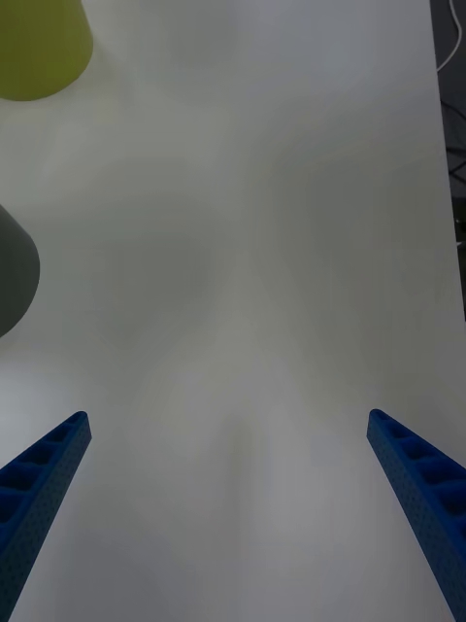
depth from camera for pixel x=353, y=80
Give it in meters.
0.441
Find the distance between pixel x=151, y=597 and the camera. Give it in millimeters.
319
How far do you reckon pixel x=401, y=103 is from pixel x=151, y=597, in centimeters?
55.4
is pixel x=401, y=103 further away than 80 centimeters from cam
no
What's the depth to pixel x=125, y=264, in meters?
0.400
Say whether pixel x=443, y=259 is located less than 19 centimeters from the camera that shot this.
no
